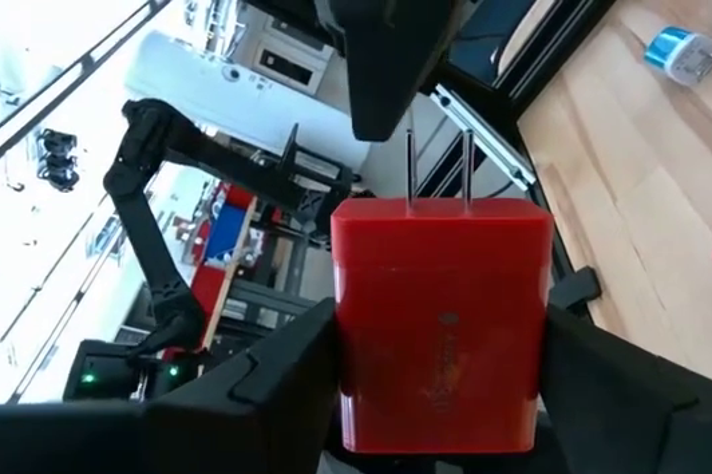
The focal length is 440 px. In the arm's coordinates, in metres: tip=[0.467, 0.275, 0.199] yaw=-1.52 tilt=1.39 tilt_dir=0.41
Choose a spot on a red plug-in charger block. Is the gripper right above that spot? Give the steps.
Red plug-in charger block: pixel (442, 335)
Going straight down, the gripper lands: right of the picture
Gap right in the picture ≈ 0.009 m, after correcting for the viewing angle (in raw pixels, the point is left of the landing spot)
Gap up in the picture ≈ -0.013 m
Picture right, in the arm's axes = (cos(yaw), sin(yaw)) = (cos(-1.52), sin(-1.52)) = (0.051, -0.999)
Picture up, in the arm's axes = (-sin(yaw), cos(yaw)) = (0.999, 0.051)
Move = gap right × picture right + gap up × picture up = 0.009 × (0.051, -0.999) + (-0.013) × (0.999, 0.051) = (-0.013, -0.010) m
Target = tip + move = (0.467, 0.275) + (-0.013, -0.010) = (0.454, 0.265) m
Distance to move = √((-0.013)² + (-0.010)²) = 0.016 m
Lined up (within 0.02 m)? 0.016 < 0.02, so yes
